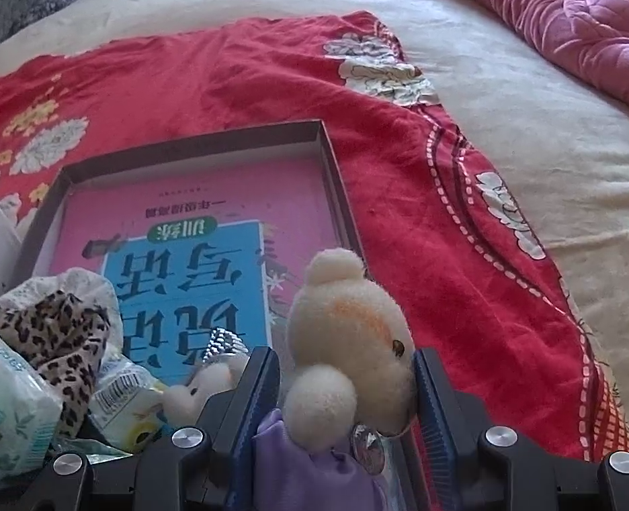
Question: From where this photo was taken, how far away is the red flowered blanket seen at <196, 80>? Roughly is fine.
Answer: Measured from the camera, the red flowered blanket seen at <196, 80> is 17 in away.

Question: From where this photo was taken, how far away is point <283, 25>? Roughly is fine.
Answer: Measured from the camera, point <283, 25> is 22 in away.

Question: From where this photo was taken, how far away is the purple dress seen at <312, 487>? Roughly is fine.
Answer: Measured from the camera, the purple dress seen at <312, 487> is 3 in away.

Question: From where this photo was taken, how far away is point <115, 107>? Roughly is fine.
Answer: Measured from the camera, point <115, 107> is 17 in away.

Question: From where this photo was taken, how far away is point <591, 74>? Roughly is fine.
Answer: Measured from the camera, point <591, 74> is 16 in away.

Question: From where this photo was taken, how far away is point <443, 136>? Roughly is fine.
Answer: Measured from the camera, point <443, 136> is 13 in away.

